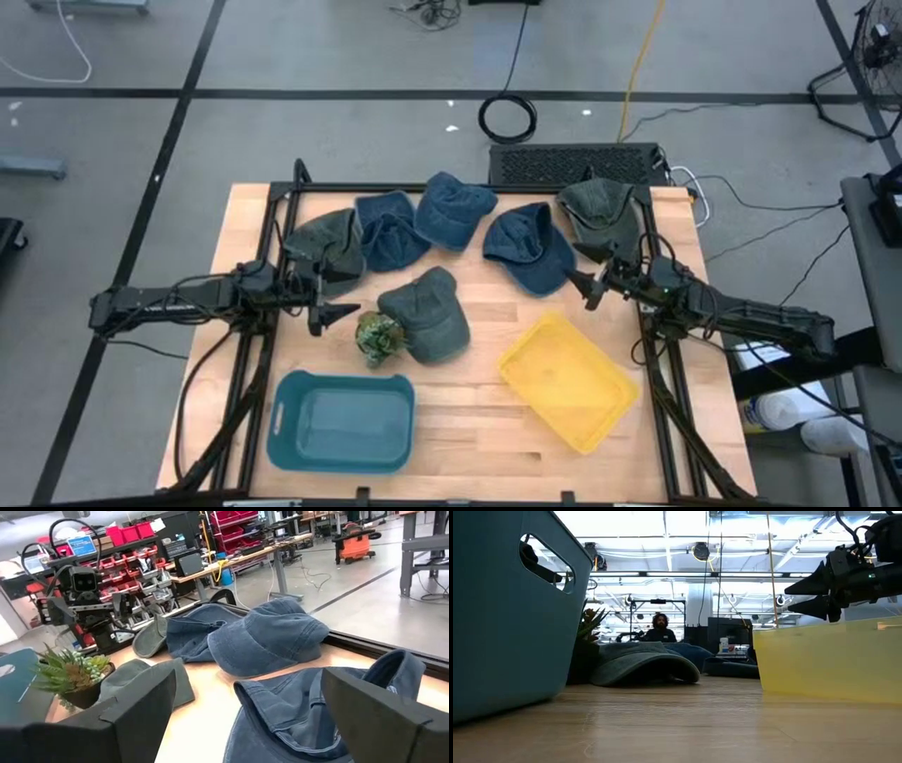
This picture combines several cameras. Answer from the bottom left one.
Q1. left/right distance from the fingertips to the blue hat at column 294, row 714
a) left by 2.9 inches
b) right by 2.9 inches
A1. b

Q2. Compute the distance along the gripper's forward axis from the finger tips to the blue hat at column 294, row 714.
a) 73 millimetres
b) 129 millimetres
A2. b

